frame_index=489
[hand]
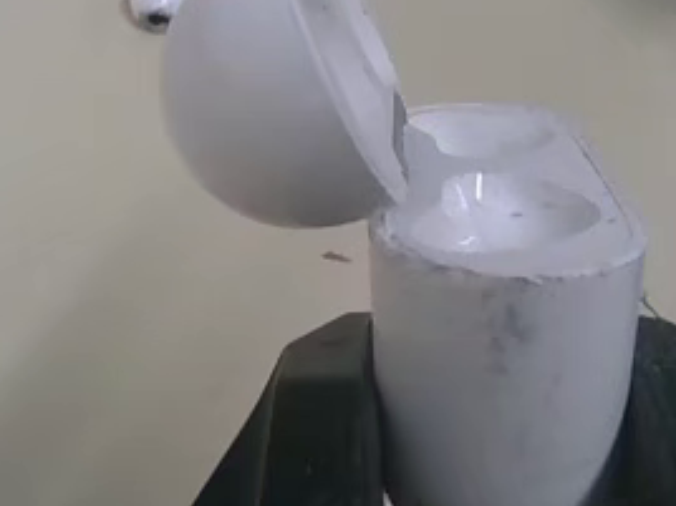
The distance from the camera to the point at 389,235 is seven centimetres.
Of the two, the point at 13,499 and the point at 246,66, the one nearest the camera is the point at 246,66.
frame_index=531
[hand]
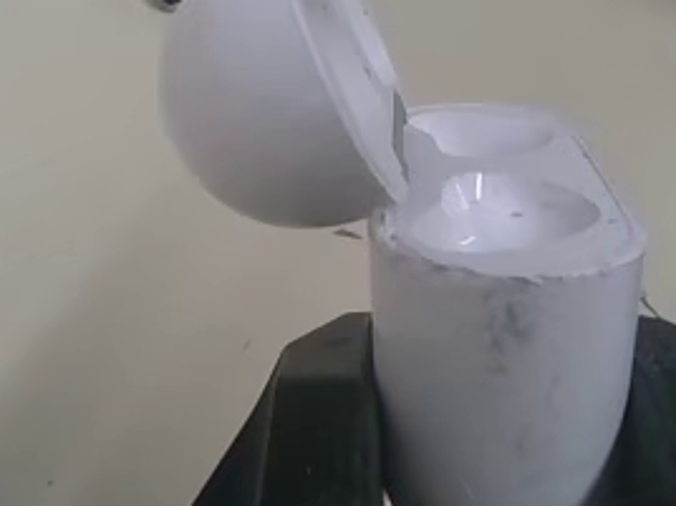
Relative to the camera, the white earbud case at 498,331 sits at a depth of seven centimetres.
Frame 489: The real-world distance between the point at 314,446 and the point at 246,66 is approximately three centimetres.
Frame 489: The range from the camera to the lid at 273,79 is seven centimetres.
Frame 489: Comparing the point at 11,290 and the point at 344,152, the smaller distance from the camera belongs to the point at 344,152.
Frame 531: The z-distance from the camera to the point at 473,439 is seven centimetres.
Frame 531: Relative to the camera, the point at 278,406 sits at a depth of seven centimetres.
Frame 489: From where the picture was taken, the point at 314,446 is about seven centimetres away.
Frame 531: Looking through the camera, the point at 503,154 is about eight centimetres away.
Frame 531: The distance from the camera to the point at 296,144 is seven centimetres.
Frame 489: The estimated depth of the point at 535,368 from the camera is seven centimetres.
